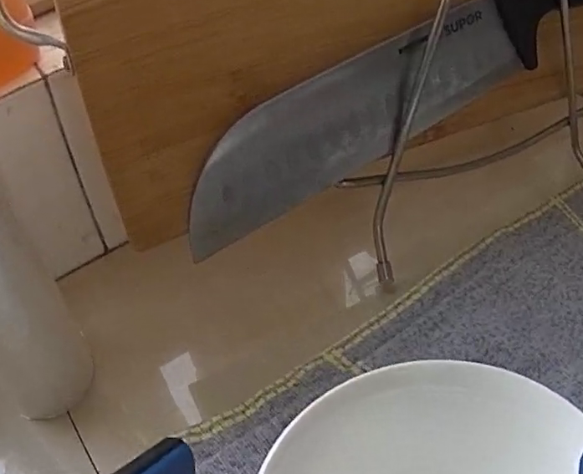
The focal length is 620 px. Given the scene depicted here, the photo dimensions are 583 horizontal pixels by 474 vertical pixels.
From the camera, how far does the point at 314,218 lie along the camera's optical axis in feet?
1.101

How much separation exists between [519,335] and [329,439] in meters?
0.116

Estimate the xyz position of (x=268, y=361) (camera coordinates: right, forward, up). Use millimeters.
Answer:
(-10, 268, -54)

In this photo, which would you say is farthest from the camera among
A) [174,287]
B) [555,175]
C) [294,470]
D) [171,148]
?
[555,175]

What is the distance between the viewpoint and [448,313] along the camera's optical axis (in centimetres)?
27.1

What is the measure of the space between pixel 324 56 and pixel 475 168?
0.141 meters

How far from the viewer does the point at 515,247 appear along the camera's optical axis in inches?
11.86

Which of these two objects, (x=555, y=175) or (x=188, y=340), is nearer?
(x=188, y=340)

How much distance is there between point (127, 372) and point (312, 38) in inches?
6.54

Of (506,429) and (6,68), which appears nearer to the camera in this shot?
(506,429)

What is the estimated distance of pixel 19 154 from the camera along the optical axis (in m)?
0.281

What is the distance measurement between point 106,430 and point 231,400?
0.188ft

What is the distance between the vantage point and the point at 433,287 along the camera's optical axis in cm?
28.8

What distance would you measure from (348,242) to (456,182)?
0.078m

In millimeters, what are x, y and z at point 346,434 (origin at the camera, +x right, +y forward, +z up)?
(16, 188, -61)

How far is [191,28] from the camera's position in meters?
0.232

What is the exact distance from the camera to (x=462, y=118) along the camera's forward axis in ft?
0.955

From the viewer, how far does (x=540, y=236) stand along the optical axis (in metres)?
0.306

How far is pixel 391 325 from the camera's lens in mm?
274

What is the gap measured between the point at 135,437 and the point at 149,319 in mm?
65

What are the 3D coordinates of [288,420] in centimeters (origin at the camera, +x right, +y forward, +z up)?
(-0.2, 24.1, -7.2)

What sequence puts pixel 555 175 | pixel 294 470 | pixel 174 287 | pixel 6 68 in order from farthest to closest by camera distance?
pixel 555 175
pixel 174 287
pixel 6 68
pixel 294 470

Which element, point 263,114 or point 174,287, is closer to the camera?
point 263,114
